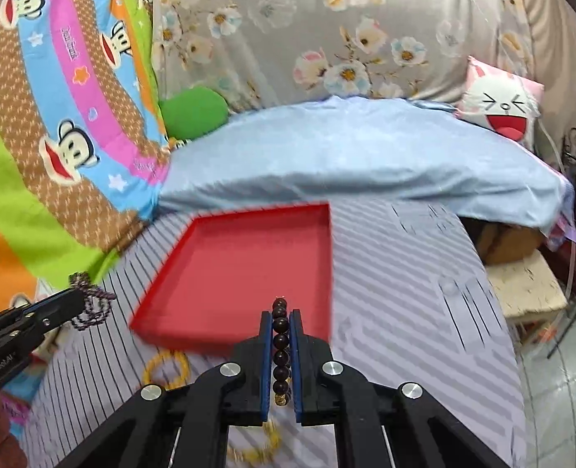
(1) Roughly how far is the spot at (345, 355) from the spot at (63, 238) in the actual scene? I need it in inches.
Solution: I get 24.2 inches.
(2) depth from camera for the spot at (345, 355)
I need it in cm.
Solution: The spot at (345, 355) sits about 23.8 centimeters away.
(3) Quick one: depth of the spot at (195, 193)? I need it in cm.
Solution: Its depth is about 61.0 centimeters.
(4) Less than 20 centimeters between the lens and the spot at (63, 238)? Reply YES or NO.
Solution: NO
